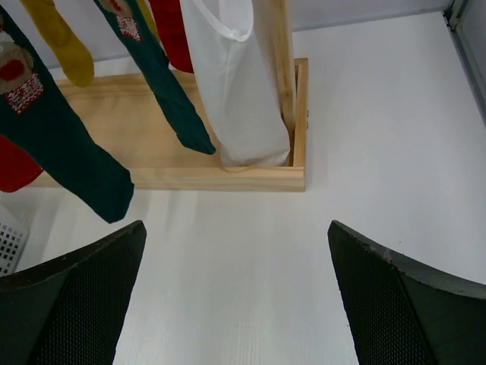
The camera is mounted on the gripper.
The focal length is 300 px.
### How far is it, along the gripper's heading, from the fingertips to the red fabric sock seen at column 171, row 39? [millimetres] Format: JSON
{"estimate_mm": 343}

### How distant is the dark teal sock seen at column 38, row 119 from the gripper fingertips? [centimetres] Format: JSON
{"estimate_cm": 24.2}

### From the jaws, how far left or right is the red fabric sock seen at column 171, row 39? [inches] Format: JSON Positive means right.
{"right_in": -3.8}

